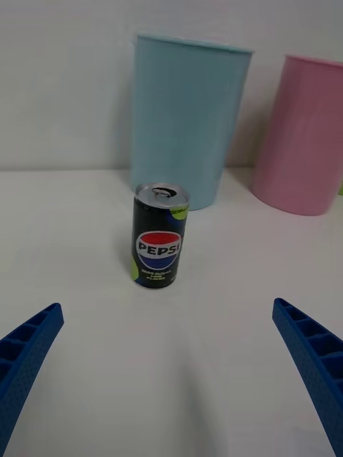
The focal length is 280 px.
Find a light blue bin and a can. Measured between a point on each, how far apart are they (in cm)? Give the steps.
Light blue bin: pixel (187, 118), depth ≈ 36.5 cm
Can: pixel (161, 235), depth ≈ 25.8 cm
Offset in the image plane ≈ 15.3 cm
Depth offset = 36.5 - 25.8 = 10.7 cm
Distance = √(offset in the image plane² + depth offset²) = √(15.3² + 10.7²) = 18.7 cm
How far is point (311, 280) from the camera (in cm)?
33.9
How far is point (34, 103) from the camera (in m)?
0.447
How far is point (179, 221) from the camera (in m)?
0.258
